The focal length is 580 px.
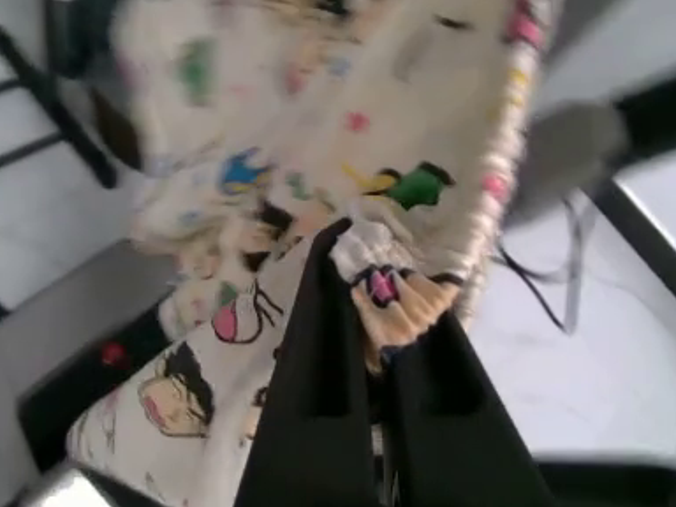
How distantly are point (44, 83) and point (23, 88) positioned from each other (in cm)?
4.6

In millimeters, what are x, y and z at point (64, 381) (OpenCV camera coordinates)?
(-338, 158, 690)

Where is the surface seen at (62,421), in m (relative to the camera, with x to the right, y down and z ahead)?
(-0.335, 0.205, 0.679)

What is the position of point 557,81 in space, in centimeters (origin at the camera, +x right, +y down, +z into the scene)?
(28.9, -22.7, 76.8)

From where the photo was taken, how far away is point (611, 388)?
57.85 inches

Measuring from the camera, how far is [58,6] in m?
0.73

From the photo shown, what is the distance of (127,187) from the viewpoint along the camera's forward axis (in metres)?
1.10

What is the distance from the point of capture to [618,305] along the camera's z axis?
1.57 metres

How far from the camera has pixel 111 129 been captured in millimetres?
1040

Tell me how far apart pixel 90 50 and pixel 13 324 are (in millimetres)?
384

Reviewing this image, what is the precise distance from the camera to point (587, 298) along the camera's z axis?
151.9 cm

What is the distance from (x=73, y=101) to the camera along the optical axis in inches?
43.46

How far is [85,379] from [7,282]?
361 millimetres

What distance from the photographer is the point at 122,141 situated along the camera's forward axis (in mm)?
1050

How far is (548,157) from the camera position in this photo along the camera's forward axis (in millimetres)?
510

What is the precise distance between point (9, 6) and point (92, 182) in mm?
452

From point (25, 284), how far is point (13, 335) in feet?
1.00

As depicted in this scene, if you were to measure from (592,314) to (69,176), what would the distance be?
4.223 ft
